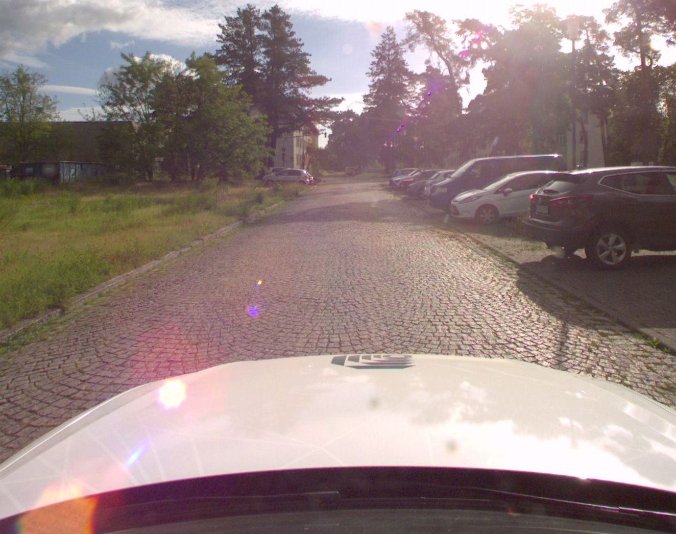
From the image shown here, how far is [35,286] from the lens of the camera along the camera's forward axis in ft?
20.9

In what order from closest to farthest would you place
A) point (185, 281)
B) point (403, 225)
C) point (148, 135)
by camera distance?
1. point (185, 281)
2. point (403, 225)
3. point (148, 135)

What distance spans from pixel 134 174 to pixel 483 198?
3131 centimetres

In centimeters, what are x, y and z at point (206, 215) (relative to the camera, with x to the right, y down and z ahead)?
(-391, -154, 1504)

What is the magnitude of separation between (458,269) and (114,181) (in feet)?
105

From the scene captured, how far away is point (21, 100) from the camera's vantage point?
2406 inches

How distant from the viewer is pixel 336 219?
1505 cm

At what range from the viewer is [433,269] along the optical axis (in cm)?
760

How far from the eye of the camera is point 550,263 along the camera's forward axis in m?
8.21

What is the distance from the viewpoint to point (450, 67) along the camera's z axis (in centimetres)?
5485

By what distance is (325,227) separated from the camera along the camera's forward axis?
13110 millimetres

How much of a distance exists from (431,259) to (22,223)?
11.0 m

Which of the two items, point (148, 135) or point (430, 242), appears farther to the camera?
point (148, 135)

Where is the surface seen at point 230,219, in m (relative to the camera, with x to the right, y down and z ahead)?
(-3.08, -1.37, 14.45)

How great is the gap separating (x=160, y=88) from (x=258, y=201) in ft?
79.1

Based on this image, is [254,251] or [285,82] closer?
[254,251]

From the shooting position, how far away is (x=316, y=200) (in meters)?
24.1

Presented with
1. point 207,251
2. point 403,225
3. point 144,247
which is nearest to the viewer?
point 144,247

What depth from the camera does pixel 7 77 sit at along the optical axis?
59.2 m

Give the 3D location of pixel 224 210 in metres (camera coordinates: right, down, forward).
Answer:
(-3.59, -1.80, 16.00)

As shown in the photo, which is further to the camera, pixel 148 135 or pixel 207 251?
pixel 148 135

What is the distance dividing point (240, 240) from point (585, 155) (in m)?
75.9

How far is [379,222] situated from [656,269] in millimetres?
7680
